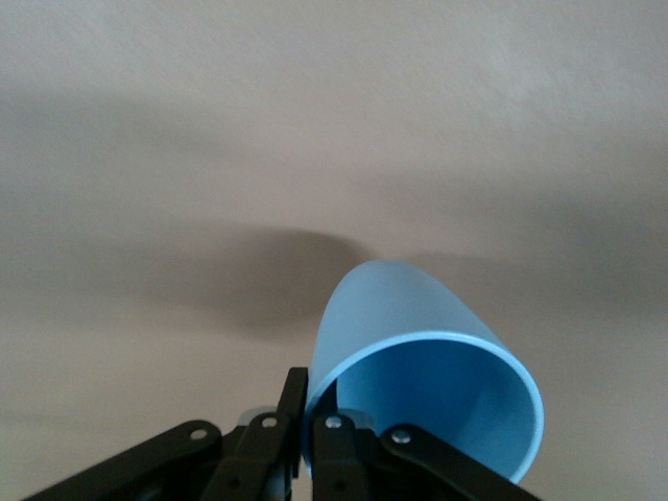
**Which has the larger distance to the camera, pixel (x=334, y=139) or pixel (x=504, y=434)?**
Farther: pixel (x=334, y=139)

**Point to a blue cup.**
(x=418, y=334)

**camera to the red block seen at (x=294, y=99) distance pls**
I can't see the red block here.

